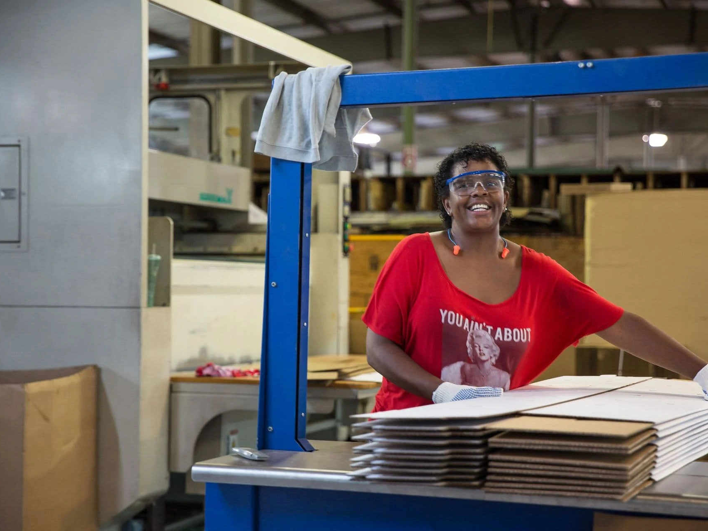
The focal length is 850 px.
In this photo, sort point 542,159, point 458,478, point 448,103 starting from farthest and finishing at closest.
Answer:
point 542,159 → point 448,103 → point 458,478

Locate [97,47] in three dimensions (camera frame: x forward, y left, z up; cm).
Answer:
(387, 117, 100)

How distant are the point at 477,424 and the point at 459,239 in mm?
960

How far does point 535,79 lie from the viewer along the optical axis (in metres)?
2.03

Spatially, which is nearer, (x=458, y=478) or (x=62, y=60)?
(x=458, y=478)

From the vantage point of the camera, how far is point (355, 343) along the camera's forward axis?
5.56 m

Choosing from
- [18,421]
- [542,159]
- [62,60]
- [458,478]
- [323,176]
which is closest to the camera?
[458,478]

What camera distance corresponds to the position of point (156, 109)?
10.5 m

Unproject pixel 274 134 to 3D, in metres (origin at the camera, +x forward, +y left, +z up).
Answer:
(2.22, 0.21, 0.34)

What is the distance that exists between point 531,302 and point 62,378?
6.79ft

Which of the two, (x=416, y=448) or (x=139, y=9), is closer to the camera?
(x=416, y=448)

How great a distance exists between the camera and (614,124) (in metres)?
17.7

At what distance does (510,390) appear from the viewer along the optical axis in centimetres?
240

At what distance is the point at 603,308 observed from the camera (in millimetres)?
2492

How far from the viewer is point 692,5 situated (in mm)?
11647

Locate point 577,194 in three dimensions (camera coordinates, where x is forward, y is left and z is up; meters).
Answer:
(5.99, -1.58, 0.51)

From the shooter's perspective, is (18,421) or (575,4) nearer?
(18,421)

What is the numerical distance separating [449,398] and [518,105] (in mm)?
16192

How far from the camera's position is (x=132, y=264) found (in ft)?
12.4

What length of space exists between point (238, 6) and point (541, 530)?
6449 mm

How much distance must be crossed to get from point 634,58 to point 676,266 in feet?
5.69

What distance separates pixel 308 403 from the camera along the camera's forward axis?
4319 mm

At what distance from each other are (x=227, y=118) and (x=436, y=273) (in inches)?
126
